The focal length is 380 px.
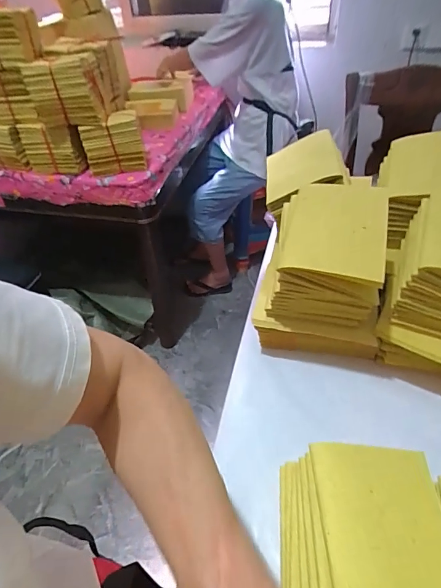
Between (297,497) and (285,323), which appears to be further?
(285,323)

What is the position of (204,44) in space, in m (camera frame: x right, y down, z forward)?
(-0.061, -0.930, 1.427)

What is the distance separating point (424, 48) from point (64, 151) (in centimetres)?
152.9

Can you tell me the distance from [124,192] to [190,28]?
1.12 m

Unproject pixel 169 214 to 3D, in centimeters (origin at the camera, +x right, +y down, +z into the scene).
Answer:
(-23.6, -36.8, 178.3)

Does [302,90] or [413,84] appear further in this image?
[302,90]

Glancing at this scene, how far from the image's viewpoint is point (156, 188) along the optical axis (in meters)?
1.21

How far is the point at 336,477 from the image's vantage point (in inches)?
13.55

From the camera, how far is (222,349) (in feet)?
5.70

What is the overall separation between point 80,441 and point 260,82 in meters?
1.50

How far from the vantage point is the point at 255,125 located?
5.158 feet

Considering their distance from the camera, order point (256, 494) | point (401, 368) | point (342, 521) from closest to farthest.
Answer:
point (342, 521), point (256, 494), point (401, 368)

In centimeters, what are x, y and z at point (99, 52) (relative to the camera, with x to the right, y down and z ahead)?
(-33.1, -65.9, 104.7)

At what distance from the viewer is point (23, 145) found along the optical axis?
1184 millimetres

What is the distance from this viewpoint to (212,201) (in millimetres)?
1659

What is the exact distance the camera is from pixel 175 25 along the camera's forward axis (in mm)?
1816

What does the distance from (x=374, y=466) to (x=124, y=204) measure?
107.1cm

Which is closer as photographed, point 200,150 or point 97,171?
point 97,171

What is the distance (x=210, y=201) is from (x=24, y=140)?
2.443 ft

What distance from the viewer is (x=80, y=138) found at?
3.604ft

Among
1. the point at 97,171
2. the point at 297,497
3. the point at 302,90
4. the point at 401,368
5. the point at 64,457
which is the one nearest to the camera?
the point at 297,497

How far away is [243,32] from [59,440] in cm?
160.4

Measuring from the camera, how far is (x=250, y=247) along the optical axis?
204.1 cm
